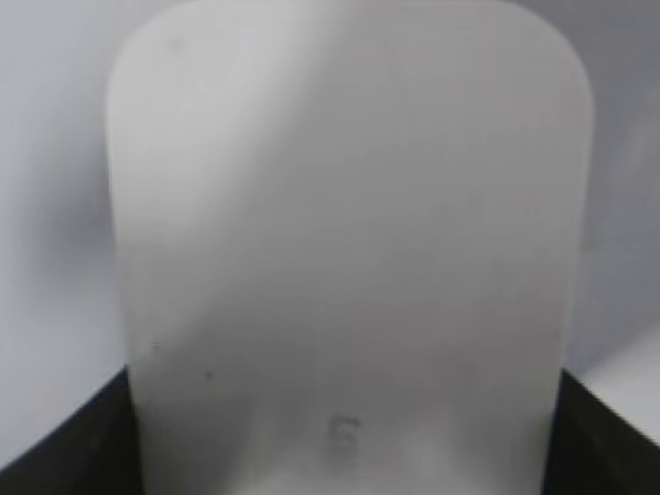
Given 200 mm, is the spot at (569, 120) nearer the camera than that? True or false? true
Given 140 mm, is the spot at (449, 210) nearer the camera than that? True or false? true
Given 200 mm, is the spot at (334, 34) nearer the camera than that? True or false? true
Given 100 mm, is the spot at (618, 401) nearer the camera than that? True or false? false
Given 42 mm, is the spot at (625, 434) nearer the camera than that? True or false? false
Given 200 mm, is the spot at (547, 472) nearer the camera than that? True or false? true
